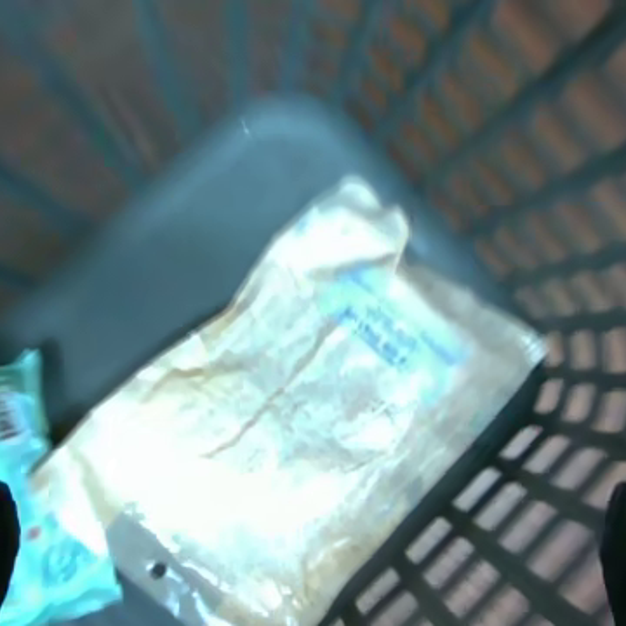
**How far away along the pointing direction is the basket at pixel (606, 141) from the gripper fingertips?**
Roughly 12.2 cm.

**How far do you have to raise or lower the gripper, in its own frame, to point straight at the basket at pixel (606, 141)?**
Go 4.2 cm up.

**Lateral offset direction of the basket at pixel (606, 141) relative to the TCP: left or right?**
Should be right.

